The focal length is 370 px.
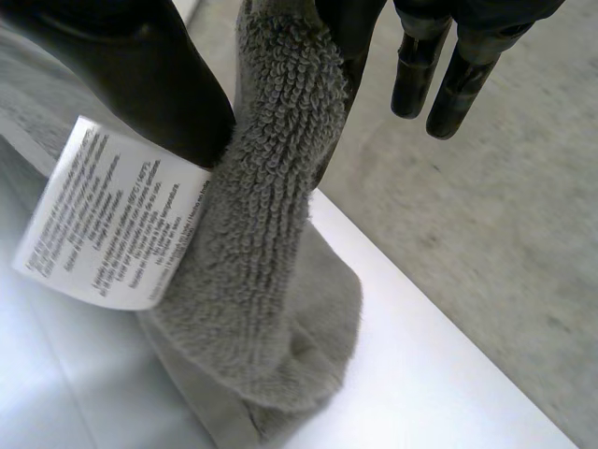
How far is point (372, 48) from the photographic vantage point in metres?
0.66

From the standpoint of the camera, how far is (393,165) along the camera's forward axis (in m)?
0.64

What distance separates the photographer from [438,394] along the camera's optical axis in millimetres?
417

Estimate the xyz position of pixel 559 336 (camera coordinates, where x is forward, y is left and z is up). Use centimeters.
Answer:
(51.7, -37.4, -16.3)

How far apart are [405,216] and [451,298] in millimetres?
153

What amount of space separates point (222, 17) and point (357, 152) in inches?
19.14

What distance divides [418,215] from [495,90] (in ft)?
0.73

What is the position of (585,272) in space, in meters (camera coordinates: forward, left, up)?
(0.501, -0.398, -0.070)

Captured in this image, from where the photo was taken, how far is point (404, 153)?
633mm

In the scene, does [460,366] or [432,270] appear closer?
[460,366]

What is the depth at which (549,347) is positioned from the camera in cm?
52.3

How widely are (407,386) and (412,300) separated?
190 mm

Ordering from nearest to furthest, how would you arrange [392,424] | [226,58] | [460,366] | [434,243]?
[392,424], [460,366], [434,243], [226,58]

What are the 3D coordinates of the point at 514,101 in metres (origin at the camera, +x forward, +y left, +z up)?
(0.545, -0.326, 0.179)

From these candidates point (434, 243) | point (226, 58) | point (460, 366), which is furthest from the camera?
point (226, 58)

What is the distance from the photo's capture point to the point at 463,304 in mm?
583

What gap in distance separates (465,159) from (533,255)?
0.17 m

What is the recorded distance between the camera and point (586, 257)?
500 millimetres

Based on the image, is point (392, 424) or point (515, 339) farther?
point (515, 339)

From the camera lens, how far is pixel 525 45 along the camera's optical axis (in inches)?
21.14

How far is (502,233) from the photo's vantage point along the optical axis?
1.819 ft

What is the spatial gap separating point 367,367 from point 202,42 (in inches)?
32.87

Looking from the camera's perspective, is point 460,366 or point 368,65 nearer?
point 460,366
